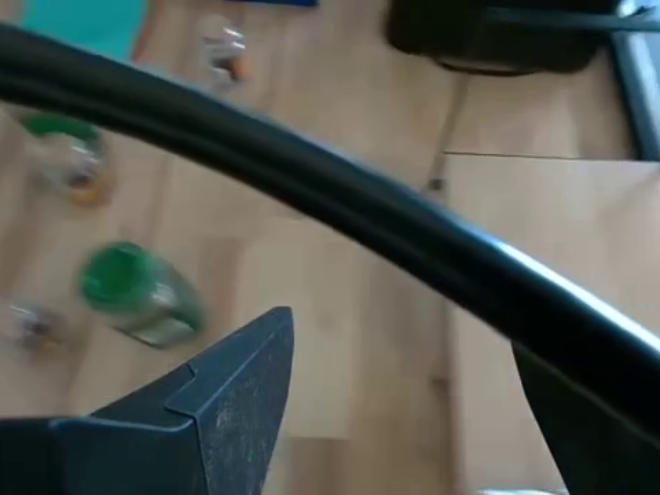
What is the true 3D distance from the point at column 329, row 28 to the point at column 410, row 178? About 21.2cm
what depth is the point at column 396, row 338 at About 35.8cm
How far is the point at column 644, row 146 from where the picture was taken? About 41.1cm
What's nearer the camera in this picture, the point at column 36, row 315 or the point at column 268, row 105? The point at column 36, row 315
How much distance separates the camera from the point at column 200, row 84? About 46.9cm
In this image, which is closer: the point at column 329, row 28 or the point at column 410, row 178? The point at column 410, row 178
